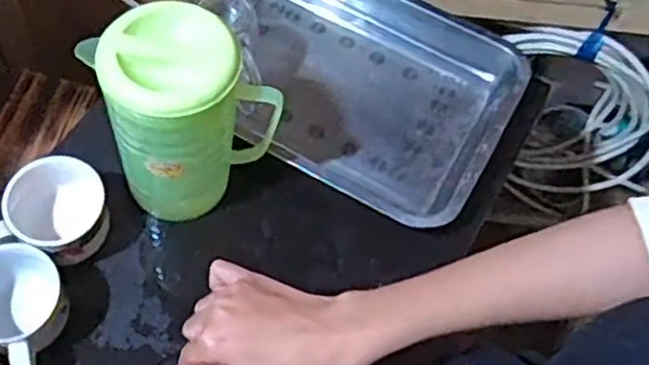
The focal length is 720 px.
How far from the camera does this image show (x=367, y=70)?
80.5 centimetres

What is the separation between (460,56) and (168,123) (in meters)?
0.404

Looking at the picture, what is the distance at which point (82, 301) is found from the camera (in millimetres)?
631

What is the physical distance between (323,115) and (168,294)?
25.0cm

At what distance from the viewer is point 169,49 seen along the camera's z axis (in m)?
0.530

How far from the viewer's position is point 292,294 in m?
0.465

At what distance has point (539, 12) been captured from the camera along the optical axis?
981mm

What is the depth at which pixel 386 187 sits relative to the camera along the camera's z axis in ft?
2.389

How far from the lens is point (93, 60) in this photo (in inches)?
21.26

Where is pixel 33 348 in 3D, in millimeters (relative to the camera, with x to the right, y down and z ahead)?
(-233, 131, 557)

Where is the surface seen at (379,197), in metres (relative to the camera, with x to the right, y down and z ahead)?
(0.050, 0.013, 0.706)

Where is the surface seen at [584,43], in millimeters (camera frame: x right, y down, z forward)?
(350, -194, 1033)

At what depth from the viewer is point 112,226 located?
661 millimetres

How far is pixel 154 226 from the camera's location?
0.685 metres
